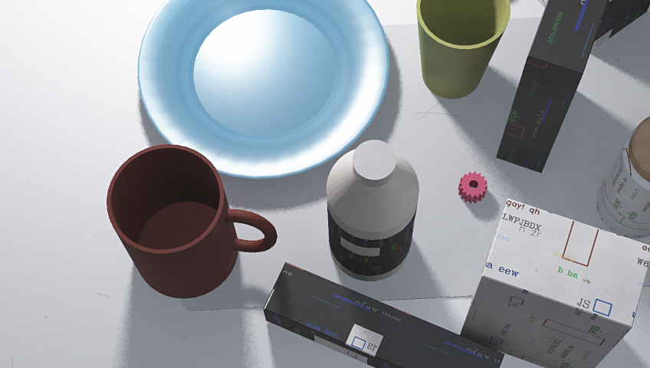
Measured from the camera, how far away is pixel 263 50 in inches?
38.12

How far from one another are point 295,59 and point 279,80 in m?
0.03

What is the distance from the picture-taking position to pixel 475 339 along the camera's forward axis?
2.813 feet

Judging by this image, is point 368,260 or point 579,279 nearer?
point 579,279

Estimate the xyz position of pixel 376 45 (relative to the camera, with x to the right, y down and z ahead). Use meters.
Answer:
(0.045, -0.121, 0.953)

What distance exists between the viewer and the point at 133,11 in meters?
0.99

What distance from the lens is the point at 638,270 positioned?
0.72 meters

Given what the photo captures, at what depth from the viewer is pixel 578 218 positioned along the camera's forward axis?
2.973ft

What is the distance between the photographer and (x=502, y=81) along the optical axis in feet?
3.14

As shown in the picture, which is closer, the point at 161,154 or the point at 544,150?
the point at 161,154

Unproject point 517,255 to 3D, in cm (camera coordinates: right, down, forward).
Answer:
(12.8, 4.8, 72.5)

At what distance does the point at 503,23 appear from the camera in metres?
0.86

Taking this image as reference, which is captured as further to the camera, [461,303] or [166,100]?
[166,100]

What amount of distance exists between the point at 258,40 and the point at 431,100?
0.16 meters

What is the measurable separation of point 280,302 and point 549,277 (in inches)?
8.86

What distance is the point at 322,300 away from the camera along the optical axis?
0.85 m

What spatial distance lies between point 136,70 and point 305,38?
0.504 feet
